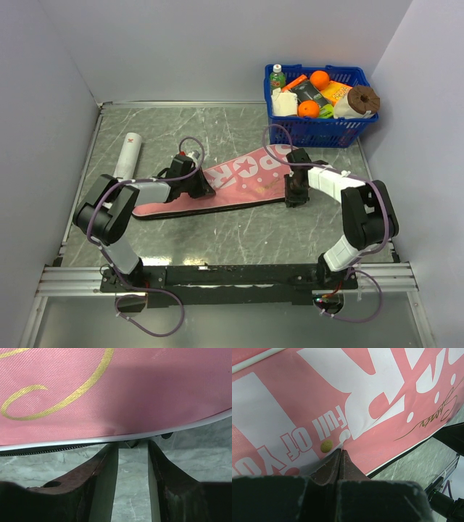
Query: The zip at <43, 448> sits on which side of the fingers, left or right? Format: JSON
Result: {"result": "left"}
